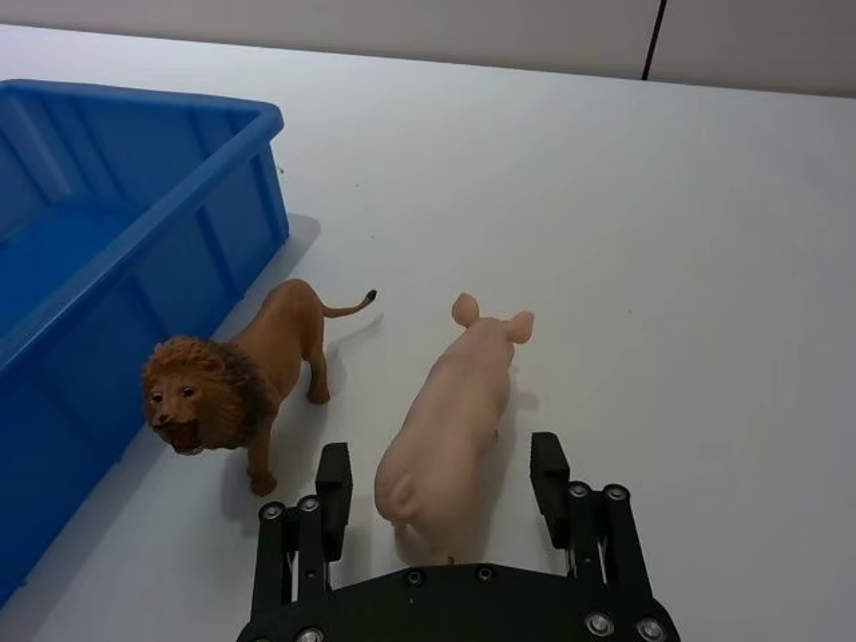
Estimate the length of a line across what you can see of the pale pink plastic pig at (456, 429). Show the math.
Physical size ≈ 2.9 cm
Endpoints: (408, 414), (492, 440)
Size in pixels = √((492 - 408)² + (440 - 414)²) = 88 px
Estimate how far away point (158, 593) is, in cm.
17.0
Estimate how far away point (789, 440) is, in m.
0.201
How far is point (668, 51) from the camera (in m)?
0.419
